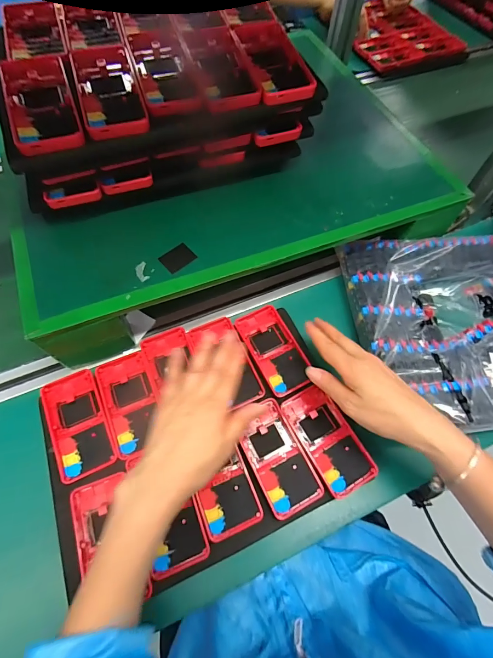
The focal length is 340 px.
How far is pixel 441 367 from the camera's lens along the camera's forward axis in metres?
0.414

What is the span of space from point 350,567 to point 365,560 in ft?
0.076

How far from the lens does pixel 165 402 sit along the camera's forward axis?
35.1cm

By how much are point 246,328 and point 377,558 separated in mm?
319

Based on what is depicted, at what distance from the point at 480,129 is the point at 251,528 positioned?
0.848 meters

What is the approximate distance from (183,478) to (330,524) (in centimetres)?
19.1

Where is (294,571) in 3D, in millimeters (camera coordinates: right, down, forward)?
(57, 287, 400)

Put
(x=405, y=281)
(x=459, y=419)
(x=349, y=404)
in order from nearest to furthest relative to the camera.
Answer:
(x=349, y=404) < (x=459, y=419) < (x=405, y=281)

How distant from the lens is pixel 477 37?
39.52 inches

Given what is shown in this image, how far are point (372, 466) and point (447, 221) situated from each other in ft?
1.253

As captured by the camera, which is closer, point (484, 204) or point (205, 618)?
point (205, 618)

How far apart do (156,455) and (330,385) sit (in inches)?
7.42

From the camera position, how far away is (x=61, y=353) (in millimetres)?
409

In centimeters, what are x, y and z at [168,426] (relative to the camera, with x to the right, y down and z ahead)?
(-7.5, 9.4, 32.5)

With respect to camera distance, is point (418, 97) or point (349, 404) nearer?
point (349, 404)

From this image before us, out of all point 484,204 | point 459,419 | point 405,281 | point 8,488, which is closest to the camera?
point 459,419

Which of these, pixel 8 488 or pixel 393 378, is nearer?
pixel 393 378

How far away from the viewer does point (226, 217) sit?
448 mm

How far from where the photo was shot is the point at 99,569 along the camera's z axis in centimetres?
28.0

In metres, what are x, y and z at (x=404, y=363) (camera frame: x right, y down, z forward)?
(0.196, 0.043, 0.420)

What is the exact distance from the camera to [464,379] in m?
0.400

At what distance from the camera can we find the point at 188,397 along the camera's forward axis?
34.3 cm

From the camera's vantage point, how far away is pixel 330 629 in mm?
324
